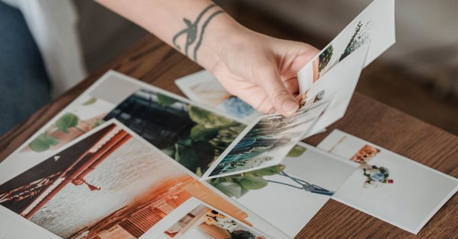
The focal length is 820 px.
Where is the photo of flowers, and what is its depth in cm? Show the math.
Location: (265, 141)
Opposite edges: (202, 178), (329, 102)
Apparent size = sqrt((329 - 202)^2 + (178 - 102)^2) = 148 px
Actual size ≈ 12.0 cm
Depth = focal length * actual size / apparent size = 820 * 12.0 / 148 = 66.5 cm
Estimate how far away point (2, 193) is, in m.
0.667
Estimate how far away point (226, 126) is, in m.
0.718
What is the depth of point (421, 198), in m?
0.653
